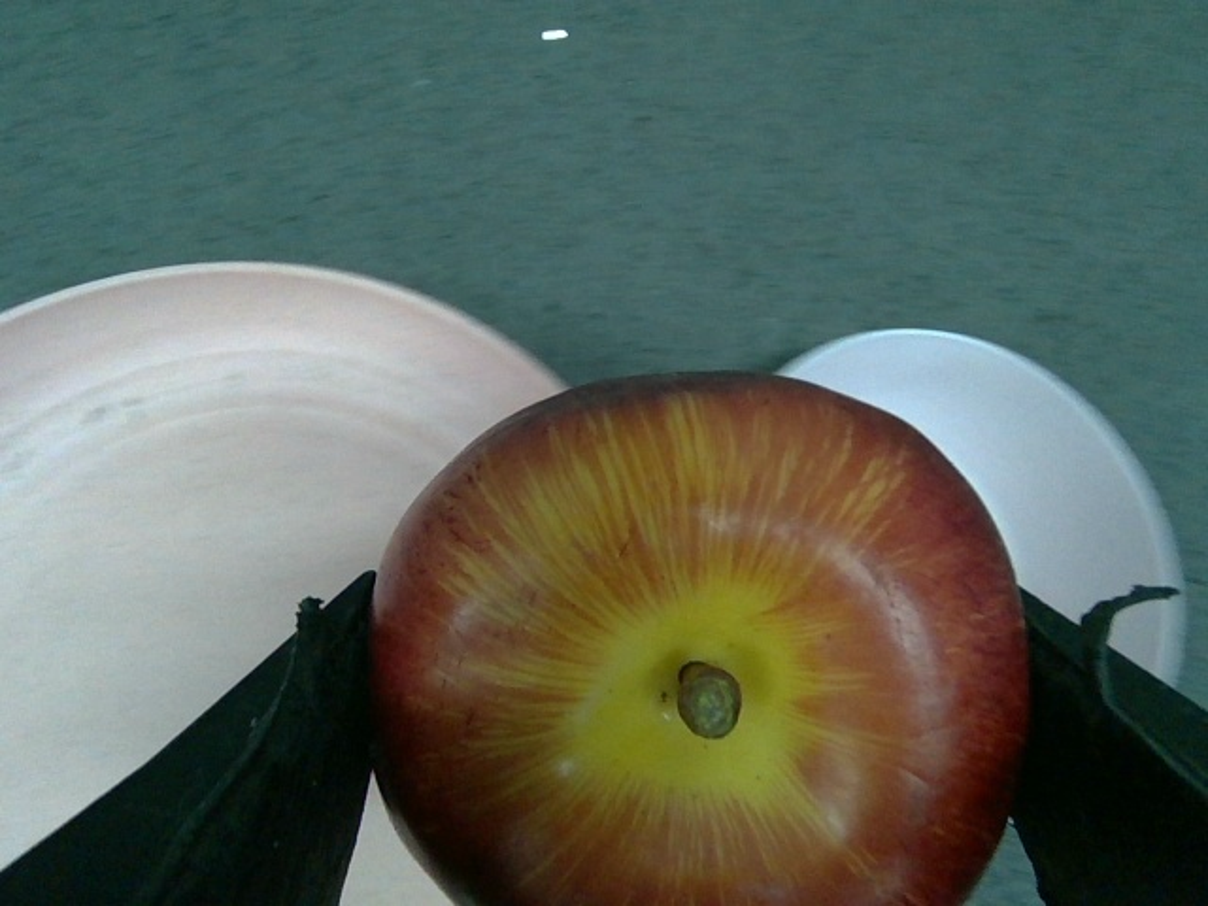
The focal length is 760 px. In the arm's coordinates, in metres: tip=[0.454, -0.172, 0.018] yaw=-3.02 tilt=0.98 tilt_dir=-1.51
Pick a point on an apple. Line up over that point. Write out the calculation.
Apple: at (699, 642)
Going straight down, the gripper lands at: (679, 600)
Error right in the picture ≈ -0.003 m
Error up in the picture ≈ -0.012 m
Picture right, in the arm's axes = (cos(yaw), sin(yaw)) = (cos(-3.02), sin(-3.02)) = (-0.993, -0.121)
Picture up, in the arm's axes = (-sin(yaw), cos(yaw)) = (0.121, -0.993)
Move = error right × picture right + error up × picture up = -0.003 × (-0.993, -0.121) + (-0.012) × (0.121, -0.993) = (0.002, 0.012) m
New position = tip + move = (0.454, -0.172) + (0.002, 0.012) = (0.456, -0.160) m
Length of the move = √(0.002² + 0.012²) = 0.012 m
Lined up to begin with (within 0.02 m)? 0.012 < 0.02, so yes
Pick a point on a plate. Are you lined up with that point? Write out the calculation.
Plate: at (223, 433)
Going straight down, the gripper lands at: (679, 600)
Error right in the picture ≈ -0.102 m
Error up in the picture ≈ 0.065 m
Picture right, in the arm's axes = (cos(yaw), sin(yaw)) = (cos(-3.02), sin(-3.02)) = (-0.993, -0.121)
Picture up, in the arm's axes = (-sin(yaw), cos(yaw)) = (0.121, -0.993)
Move = error right × picture right + error up × picture up = -0.102 × (-0.993, -0.121) + 0.065 × (0.121, -0.993) = (0.109, -0.052) m
New position = tip + move = (0.454, -0.172) + (0.109, -0.052) = (0.563, -0.224) m
Length of the move = √(0.109² + (-0.052)²) = 0.121 m
Lined up (within 0.02 m)? 0.121 ≥ 0.02, so no
